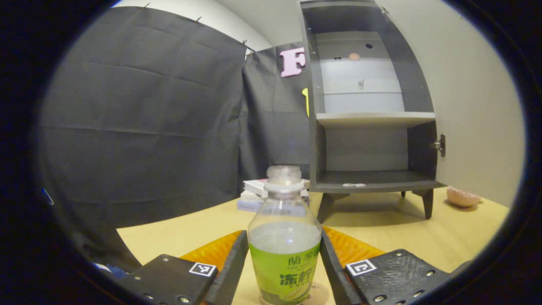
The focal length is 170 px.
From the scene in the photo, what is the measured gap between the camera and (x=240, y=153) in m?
1.15

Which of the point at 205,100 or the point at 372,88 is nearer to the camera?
the point at 372,88

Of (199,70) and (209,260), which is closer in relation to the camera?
(209,260)

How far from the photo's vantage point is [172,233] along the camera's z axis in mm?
348

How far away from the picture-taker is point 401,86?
1.631ft

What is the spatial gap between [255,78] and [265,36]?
2.10m

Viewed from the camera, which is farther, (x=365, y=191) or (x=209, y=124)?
(x=209, y=124)

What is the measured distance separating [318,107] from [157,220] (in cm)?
102.9

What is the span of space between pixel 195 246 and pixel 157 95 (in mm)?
881

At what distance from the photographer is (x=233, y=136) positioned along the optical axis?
3.680 feet

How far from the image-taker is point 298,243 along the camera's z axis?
10.3 cm

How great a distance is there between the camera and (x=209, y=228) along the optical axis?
0.41 m

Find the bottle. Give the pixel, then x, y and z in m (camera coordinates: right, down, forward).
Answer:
(284, 245), at (0.009, 0.078, 0.103)

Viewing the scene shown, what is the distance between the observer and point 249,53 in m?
1.39

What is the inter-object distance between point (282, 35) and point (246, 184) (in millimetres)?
3066

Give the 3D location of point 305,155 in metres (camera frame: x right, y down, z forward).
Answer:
(0.209, 0.019, 0.990)

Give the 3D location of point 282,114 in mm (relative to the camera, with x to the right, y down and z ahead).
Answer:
(78, -295, 1092)

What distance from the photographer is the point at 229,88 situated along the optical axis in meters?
1.16
